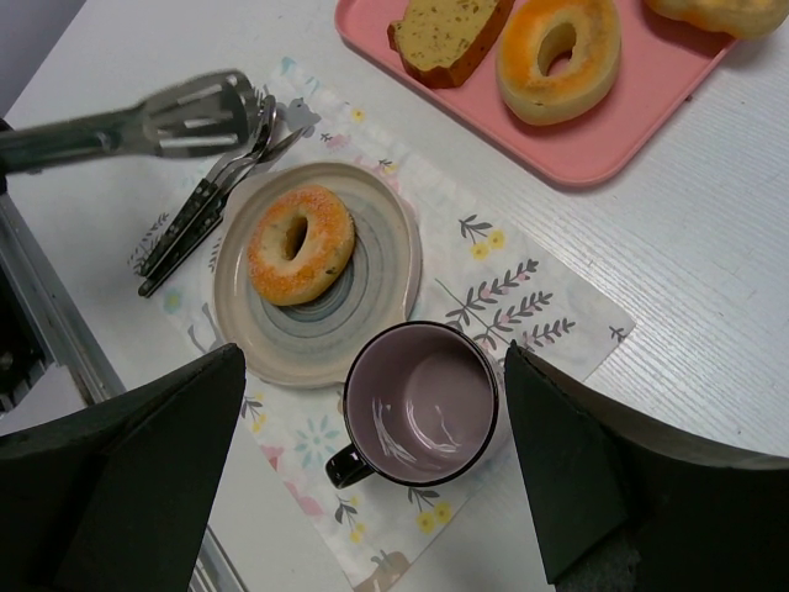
In the pointing direction, the distance still to close between the jaws and the glazed round plate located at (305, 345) is 136 millimetres.
The approach depth from the fingertips to the rough-cut toast slice is about 317 millimetres.
Horizontally, the pink tray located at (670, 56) is offset from the gripper to the right.
Measured left/right from the fingertips, the flower-printed placemat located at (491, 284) sits 74 millimetres to the right.
The distance from the fingertips to the glossy purple mug is 199 millimetres.
To line up with the glazed round plate, the gripper must shift left.
To reach the bread located at (546, 30), the hand has to go right.
